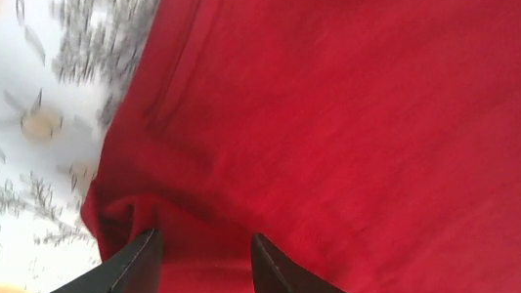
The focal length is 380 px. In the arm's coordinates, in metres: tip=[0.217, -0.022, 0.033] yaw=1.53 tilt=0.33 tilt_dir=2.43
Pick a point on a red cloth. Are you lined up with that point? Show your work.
Red cloth: pixel (325, 103)
Where the gripper would land: (193, 206)
Gap right in the picture ≈ 0.054 m
Gap up in the picture ≈ 0.042 m
Picture right, in the arm's axes = (cos(yaw), sin(yaw)) = (cos(1.53), sin(1.53)) = (0.041, 0.999)
Picture up, in the arm's axes = (-sin(yaw), cos(yaw)) = (-0.999, 0.041)
Move = gap right · picture right + gap up · picture up = 0.054 · (0.041, 0.999) + 0.042 · (-0.999, 0.041) = (-0.040, 0.056) m
Target = tip + move = (0.217, -0.022) + (-0.040, 0.056) = (0.177, 0.034) m
Distance to move = √((-0.040)² + 0.056²) = 0.069 m
Lined up (within 0.02 m)? 0.069 ≥ 0.02, so no
